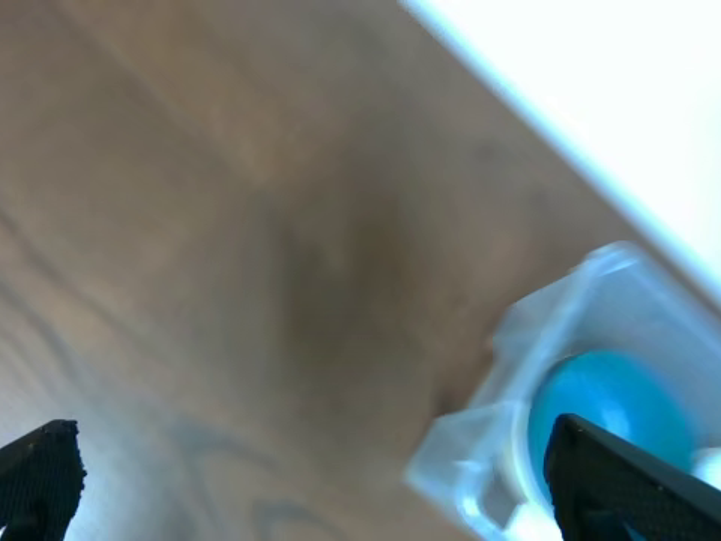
| gripper tip distance to the blue bowl at [598, 385] (centimeters) | 44.2 |
